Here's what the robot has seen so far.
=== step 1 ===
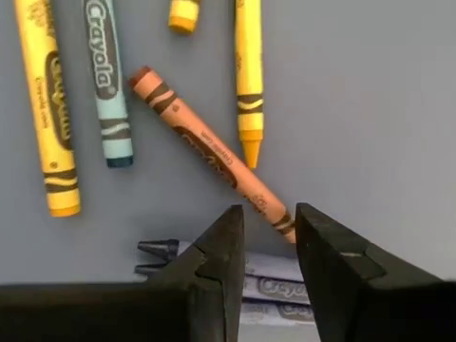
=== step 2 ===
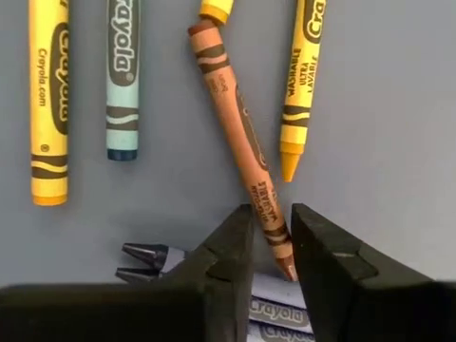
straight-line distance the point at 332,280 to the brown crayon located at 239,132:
46 mm
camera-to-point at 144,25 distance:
85 mm
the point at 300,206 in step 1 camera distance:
102 mm
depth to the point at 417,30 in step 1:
121 mm
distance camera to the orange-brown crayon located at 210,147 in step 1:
103 mm
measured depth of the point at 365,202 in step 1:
127 mm
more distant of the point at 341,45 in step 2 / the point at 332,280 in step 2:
the point at 341,45 in step 2
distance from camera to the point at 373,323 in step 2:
54 mm
